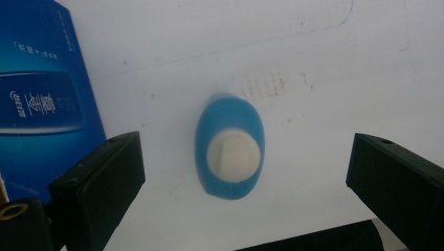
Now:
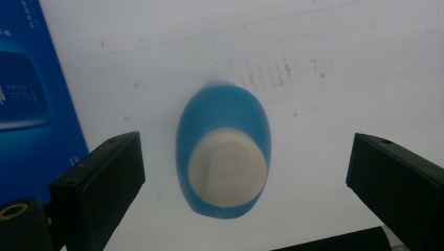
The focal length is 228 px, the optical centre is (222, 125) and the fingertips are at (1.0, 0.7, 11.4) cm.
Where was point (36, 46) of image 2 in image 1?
[73, 66]
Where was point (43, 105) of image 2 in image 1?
[78, 113]
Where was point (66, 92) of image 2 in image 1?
[94, 103]
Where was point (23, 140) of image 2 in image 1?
[65, 142]
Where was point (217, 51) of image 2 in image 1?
[221, 67]
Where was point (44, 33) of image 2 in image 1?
[78, 55]
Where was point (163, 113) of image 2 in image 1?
[176, 119]
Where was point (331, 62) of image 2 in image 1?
[319, 75]
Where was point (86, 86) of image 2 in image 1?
[110, 98]
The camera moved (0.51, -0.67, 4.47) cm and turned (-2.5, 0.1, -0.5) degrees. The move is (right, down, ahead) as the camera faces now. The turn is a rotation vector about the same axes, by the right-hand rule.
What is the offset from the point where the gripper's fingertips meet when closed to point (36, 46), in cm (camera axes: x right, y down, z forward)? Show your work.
Match in image 1: (73, 66)
Lens distortion: small
With the camera's turn undone = (73, 66) rotated by (2.5, -0.1, 0.5) degrees = (71, 54)
Parallax in x = 71 − 36 = 35 px
Pixels from centre = 71 − 222 = -151 px
Depth = (focal length × move right − pixels from centre × move ahead) / parallax = (228 × 0.51 − (-151) × 4.47) / 35 = (116.28 − (-674.97)) / 35 = 791.25 / 35 = 22.6 cm
Right of the camera ≈ -18.7 cm
Down from the camera ≈ -8.0 cm
Offset = (right, down, depth) − fingertips = (-18.7, -8.0, 22.6) − (1.0, 0.7, 11.4) = (-19.7, -8.7, 11.2) cm
Is that point where the fingertips would close? no
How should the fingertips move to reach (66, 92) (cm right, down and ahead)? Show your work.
Match in image 1: (94, 103)
Lens distortion: small
With the camera's turn undone = (94, 103) rotated by (2.5, -0.1, 0.5) degrees = (93, 92)
Parallax in x = 93 − 66 = 27 px
Pixels from centre = 93 − 222 = -129 px
Depth = (focal length × move right − pixels from centre × move ahead) / parallax = (228 × 0.51 − (-129) × 4.47) / 27 = (116.28 − (-576.63)) / 27 = 692.91 / 27 = 25.7 cm
Right of the camera = (x − centre x) × depth / focal length = (66 − 222) × 25.7 / 228 = -17.6 cm
Down from the camera = (y − centre y) × depth / focal length = (92 − 125) × 25.7 / 228 = -3.7 cm
Offset = (right, down, depth) − fingertips = (-17.6, -3.7, 25.7) − (1.0, 0.7, 11.4) = (-18.6, -4.4, 14.3) cm
Is that point where the fingertips would close? no
